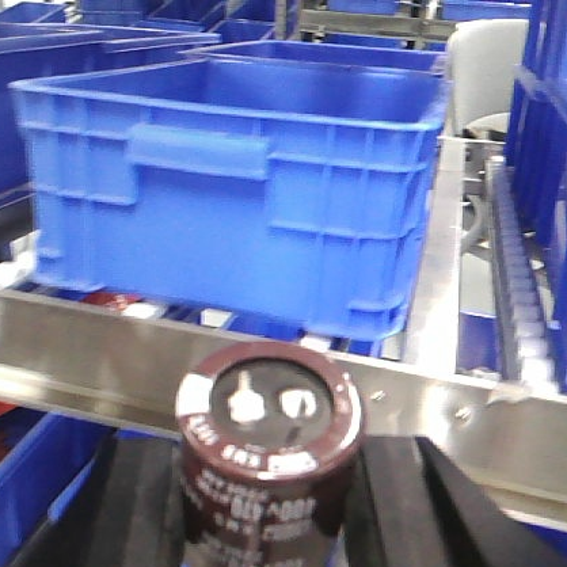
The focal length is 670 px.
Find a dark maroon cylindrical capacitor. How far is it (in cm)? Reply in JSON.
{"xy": [269, 410], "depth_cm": 10.9}
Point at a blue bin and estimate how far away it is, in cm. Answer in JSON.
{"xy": [257, 200], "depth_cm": 48.8}
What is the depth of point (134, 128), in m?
0.489
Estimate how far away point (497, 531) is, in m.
0.085
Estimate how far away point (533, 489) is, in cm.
46.6
